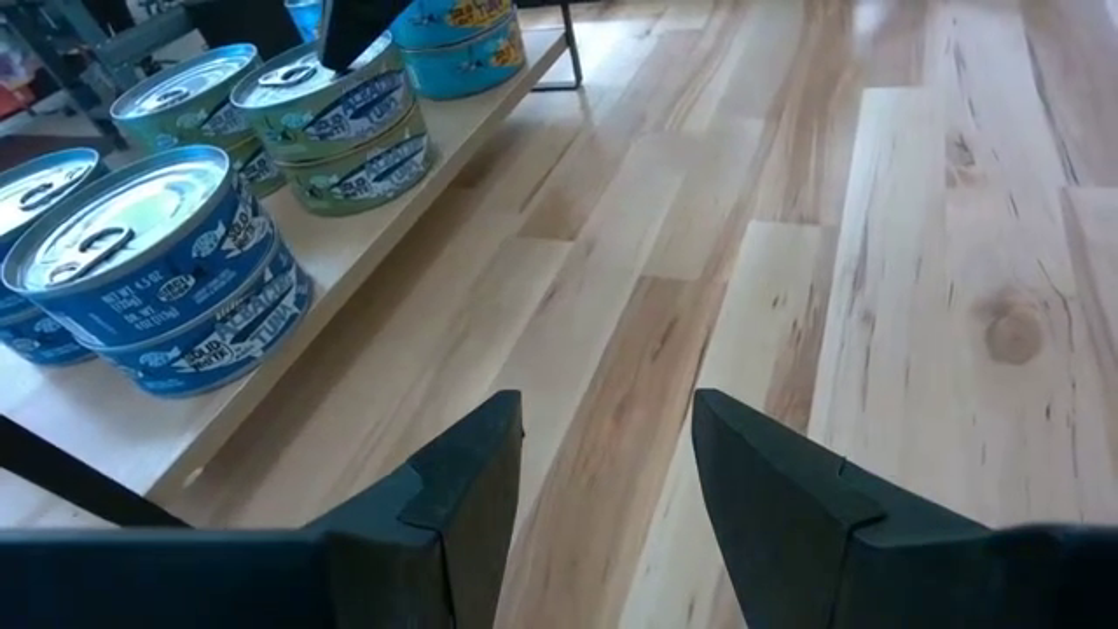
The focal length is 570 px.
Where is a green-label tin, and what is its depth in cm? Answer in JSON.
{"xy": [346, 184], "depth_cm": 28.4}
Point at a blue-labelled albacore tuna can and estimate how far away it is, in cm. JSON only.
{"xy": [142, 252], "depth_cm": 18.6}
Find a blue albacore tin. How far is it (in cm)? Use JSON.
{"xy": [456, 70], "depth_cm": 35.9}
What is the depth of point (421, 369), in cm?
27.1
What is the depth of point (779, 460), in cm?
7.5
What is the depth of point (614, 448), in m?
0.218
